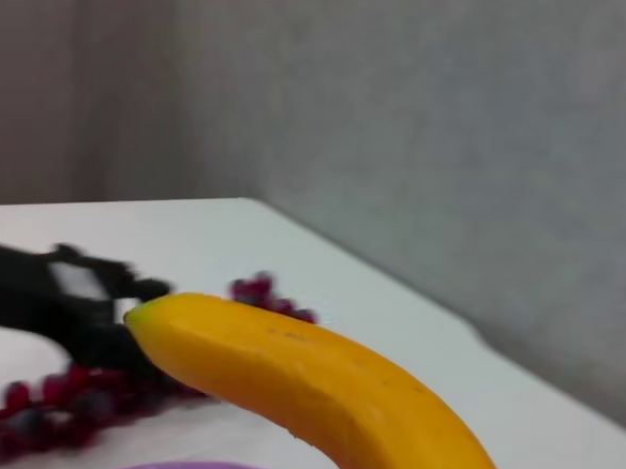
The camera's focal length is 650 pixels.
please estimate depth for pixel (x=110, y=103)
~134.8 centimetres.

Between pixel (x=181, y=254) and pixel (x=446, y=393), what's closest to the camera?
Pixel (x=446, y=393).

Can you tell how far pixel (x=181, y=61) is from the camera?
~110.6 centimetres.

